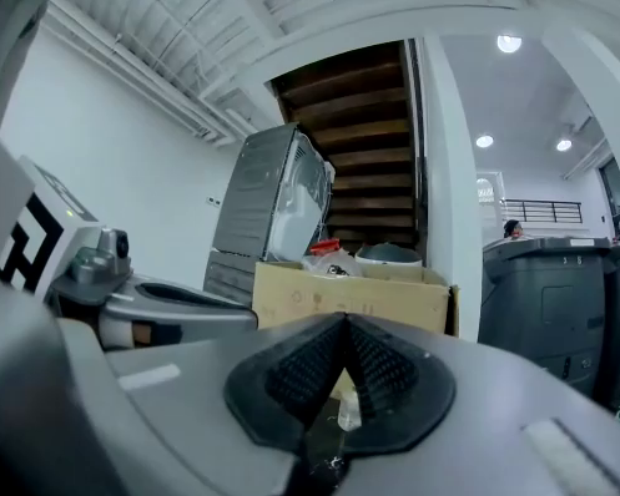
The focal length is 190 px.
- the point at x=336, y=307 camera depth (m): 0.42
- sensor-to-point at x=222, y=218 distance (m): 1.17
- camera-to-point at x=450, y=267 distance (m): 0.49
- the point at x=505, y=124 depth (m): 2.13
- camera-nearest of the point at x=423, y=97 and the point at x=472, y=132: point at x=423, y=97
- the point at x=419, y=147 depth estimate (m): 1.56
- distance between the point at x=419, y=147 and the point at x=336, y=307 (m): 1.94
